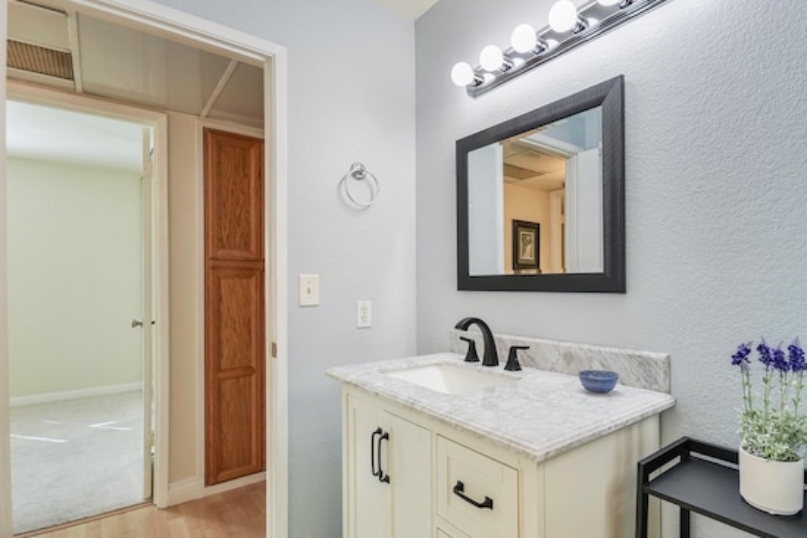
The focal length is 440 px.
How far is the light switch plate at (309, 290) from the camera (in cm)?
175.1
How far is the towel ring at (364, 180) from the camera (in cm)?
191.2
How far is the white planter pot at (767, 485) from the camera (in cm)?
84.0
